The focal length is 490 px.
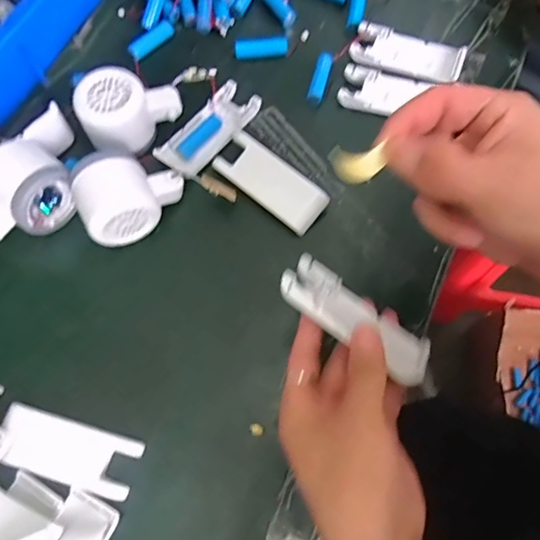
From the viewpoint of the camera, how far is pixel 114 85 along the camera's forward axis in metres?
0.408

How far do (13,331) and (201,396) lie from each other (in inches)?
6.13

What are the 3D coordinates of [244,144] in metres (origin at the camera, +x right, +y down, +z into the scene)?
(-0.022, -0.107, 0.423)

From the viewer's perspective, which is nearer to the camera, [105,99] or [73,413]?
[73,413]

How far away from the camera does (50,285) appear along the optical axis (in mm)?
401

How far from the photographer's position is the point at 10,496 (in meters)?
0.321

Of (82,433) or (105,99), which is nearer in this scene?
(82,433)

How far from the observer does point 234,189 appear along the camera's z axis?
417 mm

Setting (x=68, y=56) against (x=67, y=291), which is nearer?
(x=67, y=291)

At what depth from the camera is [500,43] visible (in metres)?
0.490

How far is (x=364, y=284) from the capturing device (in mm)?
397

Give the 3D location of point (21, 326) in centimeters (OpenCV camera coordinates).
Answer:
(-19.6, 4.5, 38.5)

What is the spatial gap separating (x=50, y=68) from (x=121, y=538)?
0.410m

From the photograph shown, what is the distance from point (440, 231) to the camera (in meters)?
0.277

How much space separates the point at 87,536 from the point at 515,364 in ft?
3.524

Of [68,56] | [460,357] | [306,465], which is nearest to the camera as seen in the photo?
[306,465]

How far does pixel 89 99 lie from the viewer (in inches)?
15.78

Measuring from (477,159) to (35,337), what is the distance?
0.338m

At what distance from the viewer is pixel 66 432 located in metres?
0.343

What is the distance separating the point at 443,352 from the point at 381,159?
0.966 metres

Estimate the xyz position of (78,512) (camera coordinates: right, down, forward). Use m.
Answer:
(-0.128, 0.163, 0.322)

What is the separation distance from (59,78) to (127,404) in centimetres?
31.3

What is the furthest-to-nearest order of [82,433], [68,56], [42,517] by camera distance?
[68,56], [82,433], [42,517]
